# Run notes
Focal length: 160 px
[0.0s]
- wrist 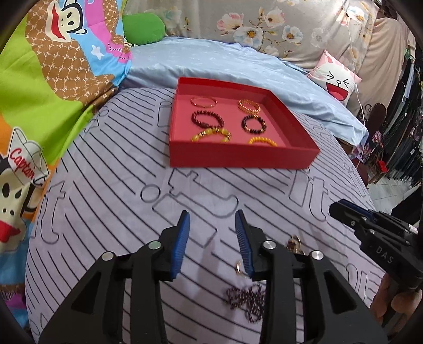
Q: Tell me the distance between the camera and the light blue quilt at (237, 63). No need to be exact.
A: 581 mm
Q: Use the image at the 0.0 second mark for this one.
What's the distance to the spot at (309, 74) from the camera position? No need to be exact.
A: 900 mm
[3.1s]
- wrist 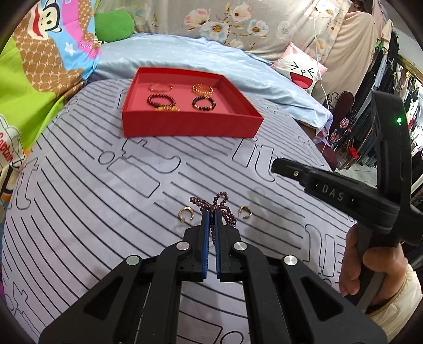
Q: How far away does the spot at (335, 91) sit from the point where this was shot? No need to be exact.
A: 1060 mm
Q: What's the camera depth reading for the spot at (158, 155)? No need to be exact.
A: 224 mm
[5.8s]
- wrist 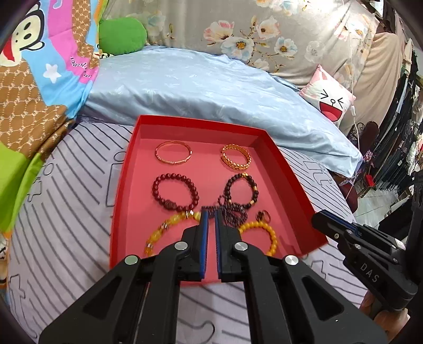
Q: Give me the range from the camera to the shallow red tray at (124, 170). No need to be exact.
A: 166 mm
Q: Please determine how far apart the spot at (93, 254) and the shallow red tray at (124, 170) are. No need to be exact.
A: 106 mm
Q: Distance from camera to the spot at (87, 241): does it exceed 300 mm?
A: nope
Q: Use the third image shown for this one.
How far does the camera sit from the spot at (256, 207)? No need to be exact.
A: 233 mm
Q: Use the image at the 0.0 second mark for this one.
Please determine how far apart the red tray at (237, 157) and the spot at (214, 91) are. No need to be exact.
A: 235 mm
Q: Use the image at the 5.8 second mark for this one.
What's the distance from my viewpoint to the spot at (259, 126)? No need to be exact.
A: 419 mm
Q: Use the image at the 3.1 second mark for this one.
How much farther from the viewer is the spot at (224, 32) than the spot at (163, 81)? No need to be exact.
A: 538 mm
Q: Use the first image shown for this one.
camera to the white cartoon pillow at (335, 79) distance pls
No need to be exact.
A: 771 mm
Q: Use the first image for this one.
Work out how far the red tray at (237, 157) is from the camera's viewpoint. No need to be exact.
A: 220 mm
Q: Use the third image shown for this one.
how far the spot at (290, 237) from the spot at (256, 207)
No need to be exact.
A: 70 mm
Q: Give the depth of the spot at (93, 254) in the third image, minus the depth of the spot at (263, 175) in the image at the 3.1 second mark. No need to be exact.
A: -129 mm
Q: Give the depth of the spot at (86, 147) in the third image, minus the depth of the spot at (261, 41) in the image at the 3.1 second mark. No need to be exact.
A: -751 mm
